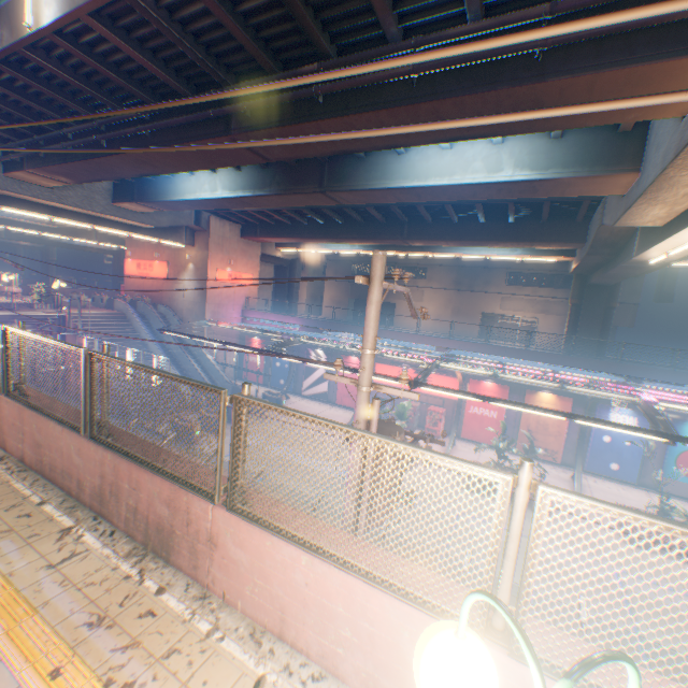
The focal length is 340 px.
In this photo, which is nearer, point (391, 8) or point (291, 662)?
point (291, 662)

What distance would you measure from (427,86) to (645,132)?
7.43 meters

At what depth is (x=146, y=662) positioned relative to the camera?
2.95 m

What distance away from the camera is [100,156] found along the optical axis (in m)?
14.0

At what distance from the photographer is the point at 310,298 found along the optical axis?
55.9 meters

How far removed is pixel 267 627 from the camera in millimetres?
3299

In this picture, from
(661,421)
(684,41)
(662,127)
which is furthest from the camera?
(661,421)

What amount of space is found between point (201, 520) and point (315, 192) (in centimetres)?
1486

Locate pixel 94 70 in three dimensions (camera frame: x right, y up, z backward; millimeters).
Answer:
(-7822, 8562, -10766)

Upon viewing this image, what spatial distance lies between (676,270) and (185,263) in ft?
227

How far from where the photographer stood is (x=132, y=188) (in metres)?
21.8

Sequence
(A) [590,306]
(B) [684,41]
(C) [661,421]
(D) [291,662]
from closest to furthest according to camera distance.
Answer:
(D) [291,662] → (B) [684,41] → (C) [661,421] → (A) [590,306]

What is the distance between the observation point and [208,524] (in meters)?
3.60

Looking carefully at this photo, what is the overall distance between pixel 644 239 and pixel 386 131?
17483mm

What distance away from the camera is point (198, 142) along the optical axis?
11.4 metres

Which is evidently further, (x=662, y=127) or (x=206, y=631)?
(x=662, y=127)

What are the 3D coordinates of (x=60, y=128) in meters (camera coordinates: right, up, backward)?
(-12.48, 9.50, -15.16)

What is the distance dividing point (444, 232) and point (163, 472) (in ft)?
77.8

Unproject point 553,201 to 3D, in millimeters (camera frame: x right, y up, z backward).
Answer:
(10884, 7414, -17906)

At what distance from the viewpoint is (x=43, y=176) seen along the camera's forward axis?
17.8 m

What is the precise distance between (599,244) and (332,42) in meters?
16.7

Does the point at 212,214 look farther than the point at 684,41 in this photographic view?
Yes

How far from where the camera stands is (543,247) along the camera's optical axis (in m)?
22.5
